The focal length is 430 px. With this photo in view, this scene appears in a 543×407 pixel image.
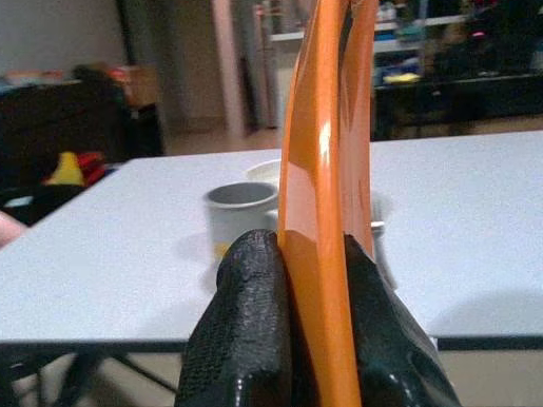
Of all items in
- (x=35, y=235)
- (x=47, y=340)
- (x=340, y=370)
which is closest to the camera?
(x=340, y=370)

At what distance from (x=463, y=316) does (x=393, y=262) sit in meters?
0.112

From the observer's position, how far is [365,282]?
6.9cm

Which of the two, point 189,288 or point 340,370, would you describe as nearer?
point 340,370

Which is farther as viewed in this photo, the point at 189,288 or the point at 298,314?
the point at 189,288

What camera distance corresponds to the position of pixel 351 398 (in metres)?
0.057

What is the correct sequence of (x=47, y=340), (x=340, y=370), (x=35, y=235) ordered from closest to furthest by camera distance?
1. (x=340, y=370)
2. (x=47, y=340)
3. (x=35, y=235)

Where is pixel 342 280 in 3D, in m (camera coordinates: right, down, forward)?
(0.010, 0.011, 0.062)

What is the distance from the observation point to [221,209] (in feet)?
1.446

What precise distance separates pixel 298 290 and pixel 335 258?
0.42 inches

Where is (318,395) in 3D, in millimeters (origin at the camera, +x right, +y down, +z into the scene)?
(7, 28, 61)

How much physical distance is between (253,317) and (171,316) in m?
0.368

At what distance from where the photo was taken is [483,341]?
347mm

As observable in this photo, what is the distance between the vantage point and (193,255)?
0.520 metres

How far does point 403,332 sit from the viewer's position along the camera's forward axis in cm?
6.1

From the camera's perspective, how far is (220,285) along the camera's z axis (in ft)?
0.245

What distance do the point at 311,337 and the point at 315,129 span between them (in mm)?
32

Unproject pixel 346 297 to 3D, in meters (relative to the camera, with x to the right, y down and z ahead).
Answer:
(0.011, 0.013, 0.061)

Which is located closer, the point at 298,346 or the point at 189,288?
the point at 298,346

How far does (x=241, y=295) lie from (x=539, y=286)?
0.431 metres

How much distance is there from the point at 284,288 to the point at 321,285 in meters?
0.011

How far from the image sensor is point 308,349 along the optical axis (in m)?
0.064

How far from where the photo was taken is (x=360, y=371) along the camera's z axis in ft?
0.189
